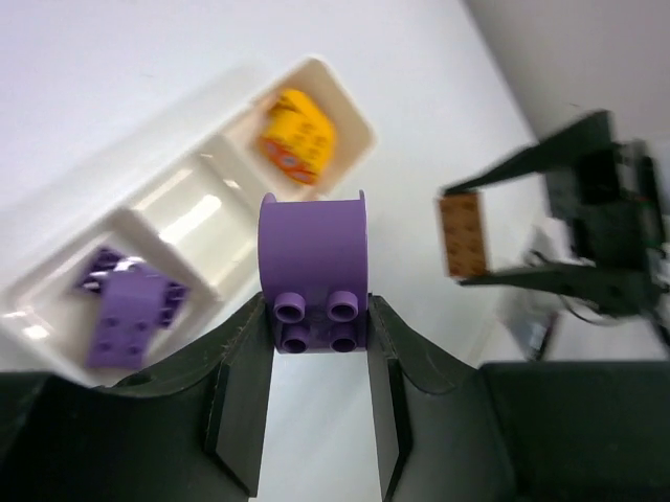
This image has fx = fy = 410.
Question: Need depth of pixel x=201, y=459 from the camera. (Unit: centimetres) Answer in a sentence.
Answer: In camera coordinates, pixel x=201, y=459 has a depth of 7.0cm.

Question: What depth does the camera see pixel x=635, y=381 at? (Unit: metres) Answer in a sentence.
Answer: The camera sees pixel x=635, y=381 at a depth of 0.033m.

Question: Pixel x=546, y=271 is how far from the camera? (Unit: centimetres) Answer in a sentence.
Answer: The range from the camera to pixel x=546, y=271 is 27.0cm.

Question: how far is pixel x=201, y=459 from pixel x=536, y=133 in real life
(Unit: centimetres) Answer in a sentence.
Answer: The direct distance between pixel x=536, y=133 and pixel x=201, y=459 works out to 83.3cm.

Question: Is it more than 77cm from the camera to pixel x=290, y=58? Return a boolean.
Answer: false

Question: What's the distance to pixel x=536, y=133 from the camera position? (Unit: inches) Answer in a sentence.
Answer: The distance between the lens and pixel x=536, y=133 is 29.9in.

